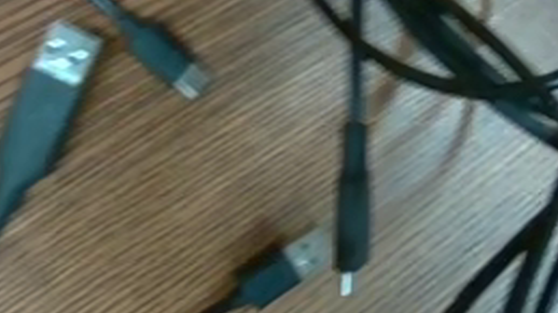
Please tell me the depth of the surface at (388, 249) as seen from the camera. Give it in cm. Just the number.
22.2
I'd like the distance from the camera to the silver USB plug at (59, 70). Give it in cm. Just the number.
18.5
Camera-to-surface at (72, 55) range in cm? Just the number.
18.6
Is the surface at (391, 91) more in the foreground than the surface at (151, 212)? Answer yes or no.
no
